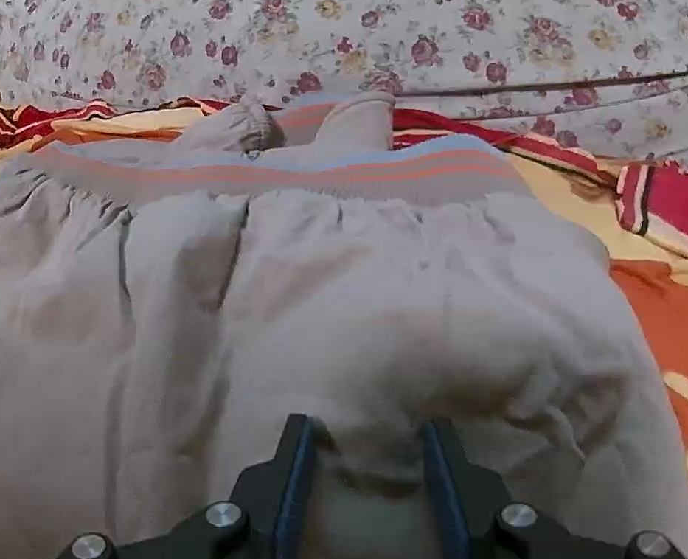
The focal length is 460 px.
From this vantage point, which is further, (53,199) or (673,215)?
(673,215)

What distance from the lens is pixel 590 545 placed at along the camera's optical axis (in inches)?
2.55

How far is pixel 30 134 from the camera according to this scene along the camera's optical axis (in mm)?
445

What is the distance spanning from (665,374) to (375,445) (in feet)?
0.514

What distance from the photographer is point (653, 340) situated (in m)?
0.190

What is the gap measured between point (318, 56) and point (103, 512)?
16.01 inches

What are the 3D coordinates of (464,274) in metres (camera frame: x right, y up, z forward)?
(0.042, 0.002, 0.153)

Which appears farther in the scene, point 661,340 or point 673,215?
point 673,215

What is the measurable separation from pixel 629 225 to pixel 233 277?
10.35 inches

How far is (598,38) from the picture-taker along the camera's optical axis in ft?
1.087

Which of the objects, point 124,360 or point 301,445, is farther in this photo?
point 124,360

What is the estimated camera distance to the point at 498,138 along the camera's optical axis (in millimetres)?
365

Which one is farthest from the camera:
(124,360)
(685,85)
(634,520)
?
(685,85)

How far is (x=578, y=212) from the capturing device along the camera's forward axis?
29.0 cm

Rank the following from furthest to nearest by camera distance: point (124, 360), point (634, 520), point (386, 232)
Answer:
1. point (386, 232)
2. point (124, 360)
3. point (634, 520)

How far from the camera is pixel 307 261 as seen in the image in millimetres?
159

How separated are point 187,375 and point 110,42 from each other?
506 millimetres

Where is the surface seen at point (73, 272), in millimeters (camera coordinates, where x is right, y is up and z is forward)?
(-108, 5, 157)

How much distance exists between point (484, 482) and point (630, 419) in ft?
0.210

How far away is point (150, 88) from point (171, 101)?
0.036 m

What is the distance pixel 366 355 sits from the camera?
0.422 feet

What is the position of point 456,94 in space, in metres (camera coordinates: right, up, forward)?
(0.100, 0.170, 0.379)

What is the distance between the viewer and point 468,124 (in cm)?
38.3
